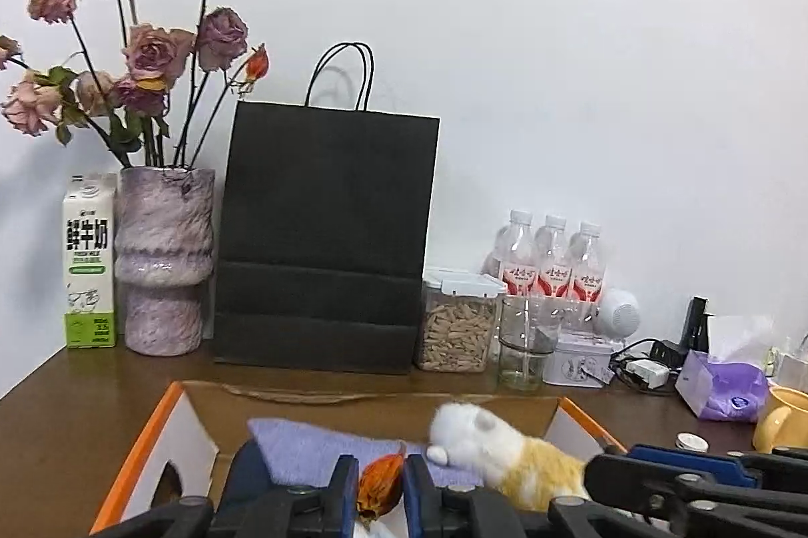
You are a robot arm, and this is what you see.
Which is smaller in real life, the milk carton at (91, 198) or the black paper bag at (328, 192)?
The milk carton.
Which way along the image's horizontal axis does the black paper bag at (328, 192) need to go to meet the milk carton at (91, 198)? Reply with left or right.
Left.
Looking at this image, is the milk carton at (91, 198) placed to the right or the left of the yellow mug at (794, 417)?
Left.
